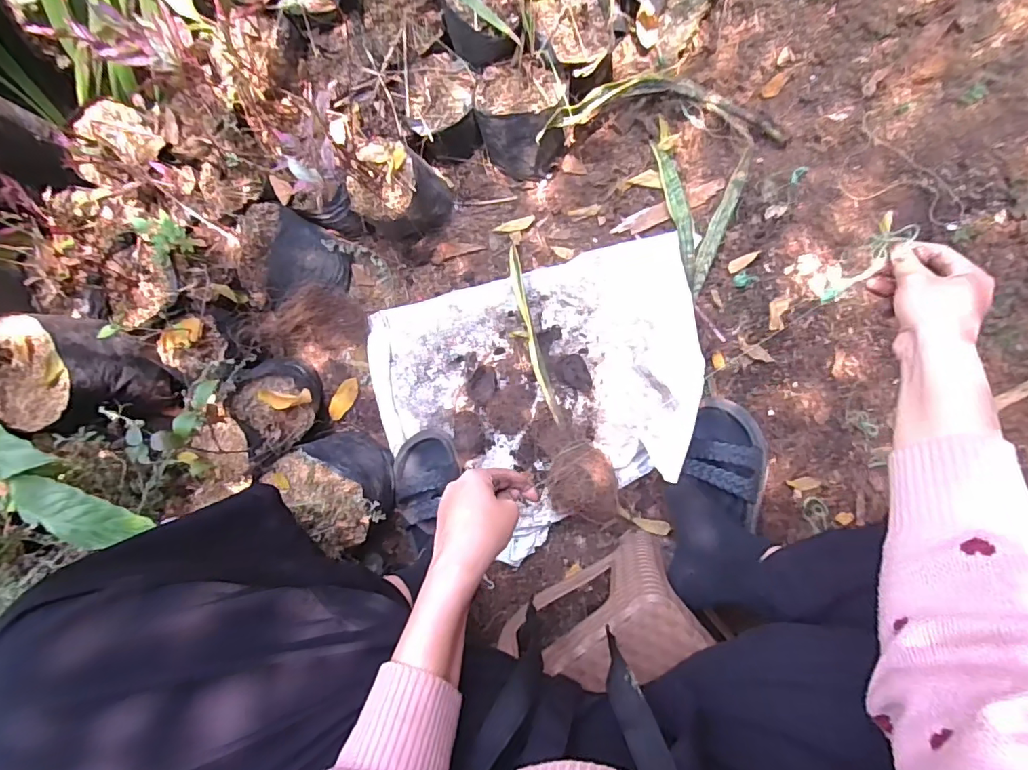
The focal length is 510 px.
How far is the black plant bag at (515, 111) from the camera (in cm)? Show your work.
Opposite edges: (523, 58), (523, 180)
Real span ≈ 16.6 cm
Span in pixels = 180 - 58 = 122 px
Distance from the camera = focal length × real span / span in pixels = 510 × 16.6 / 122 = 69.4 cm
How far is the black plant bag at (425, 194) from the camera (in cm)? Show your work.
Opposite edges: (428, 163), (380, 236)
Real span ≈ 12.1 cm
Span in pixels = √((428 - 380)² + (236 - 163)²) = 87 px
Distance from the camera = focal length × real span / span in pixels = 510 × 12.1 / 87 = 70.9 cm
